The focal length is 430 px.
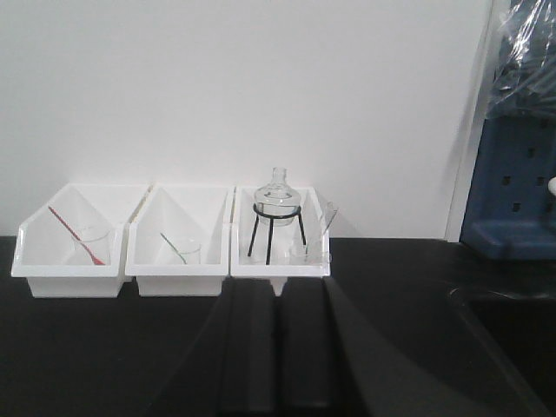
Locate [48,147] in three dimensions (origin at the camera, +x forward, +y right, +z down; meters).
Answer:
(0.767, -0.408, -0.086)

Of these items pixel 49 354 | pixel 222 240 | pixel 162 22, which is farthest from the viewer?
pixel 162 22

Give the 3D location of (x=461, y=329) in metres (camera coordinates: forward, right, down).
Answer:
(0.619, 0.264, 0.193)

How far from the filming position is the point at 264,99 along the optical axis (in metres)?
0.76

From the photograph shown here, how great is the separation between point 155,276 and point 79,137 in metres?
0.31

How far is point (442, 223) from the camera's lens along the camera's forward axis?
0.88m

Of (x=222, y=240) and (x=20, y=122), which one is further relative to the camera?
(x=20, y=122)

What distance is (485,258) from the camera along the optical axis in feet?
2.69

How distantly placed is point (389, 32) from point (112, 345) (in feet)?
2.12

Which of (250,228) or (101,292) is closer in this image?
(101,292)

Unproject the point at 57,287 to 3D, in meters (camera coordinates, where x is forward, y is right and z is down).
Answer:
(0.642, -0.327, 0.138)

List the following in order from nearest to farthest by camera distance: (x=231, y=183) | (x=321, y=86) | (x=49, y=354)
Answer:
(x=49, y=354) < (x=321, y=86) < (x=231, y=183)

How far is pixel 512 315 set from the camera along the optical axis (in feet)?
2.18

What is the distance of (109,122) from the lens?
758mm

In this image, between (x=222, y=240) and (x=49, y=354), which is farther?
(x=222, y=240)

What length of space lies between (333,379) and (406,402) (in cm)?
1.8

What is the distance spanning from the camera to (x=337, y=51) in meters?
0.74

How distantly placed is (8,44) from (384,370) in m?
0.82

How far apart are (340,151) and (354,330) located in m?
0.73

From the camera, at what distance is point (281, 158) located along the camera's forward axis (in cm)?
80.5

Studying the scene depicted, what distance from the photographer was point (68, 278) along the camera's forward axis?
2.068ft

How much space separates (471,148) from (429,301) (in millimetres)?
312

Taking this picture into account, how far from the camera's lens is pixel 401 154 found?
816 mm
